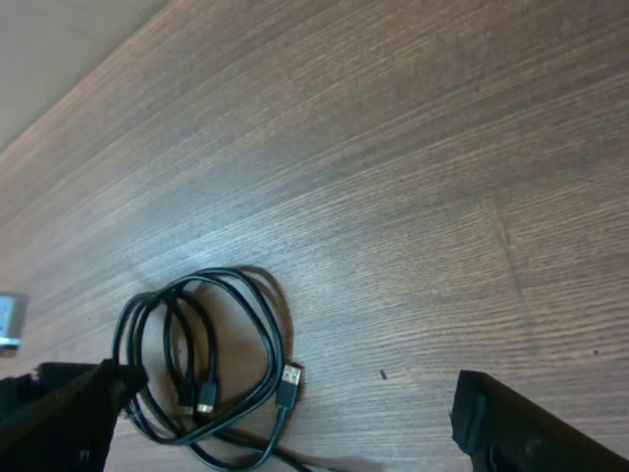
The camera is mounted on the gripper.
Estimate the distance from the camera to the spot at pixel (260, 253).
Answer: It's roughly 33.7 cm from the lens.
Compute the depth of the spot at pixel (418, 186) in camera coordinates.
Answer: The spot at pixel (418, 186) sits about 28.0 cm away.
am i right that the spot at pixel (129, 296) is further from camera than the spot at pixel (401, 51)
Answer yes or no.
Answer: yes
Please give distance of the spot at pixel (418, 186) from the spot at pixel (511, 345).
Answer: Close to 10.9 cm.
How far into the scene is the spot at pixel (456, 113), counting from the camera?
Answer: About 27.0 cm from the camera.
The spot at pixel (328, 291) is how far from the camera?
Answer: The camera is 30.7 cm from the spot at pixel (328, 291).
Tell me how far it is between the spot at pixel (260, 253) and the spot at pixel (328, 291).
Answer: I'd say 6.6 cm.
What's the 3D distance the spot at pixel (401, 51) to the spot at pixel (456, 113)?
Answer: Close to 5.9 cm.
